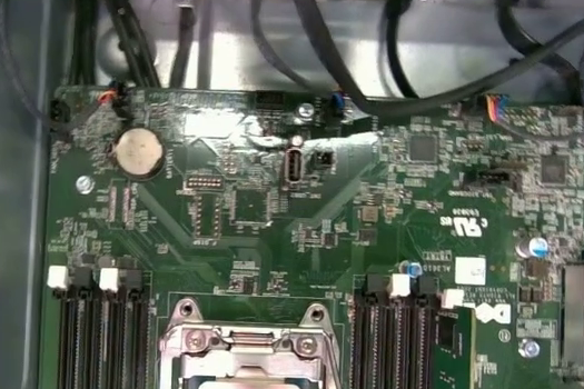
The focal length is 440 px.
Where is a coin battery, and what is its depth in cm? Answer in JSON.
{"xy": [140, 153], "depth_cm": 18.5}
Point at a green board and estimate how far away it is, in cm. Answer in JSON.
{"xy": [245, 209], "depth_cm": 19.1}
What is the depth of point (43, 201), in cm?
19.0
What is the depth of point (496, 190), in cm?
19.1
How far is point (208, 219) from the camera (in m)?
0.191
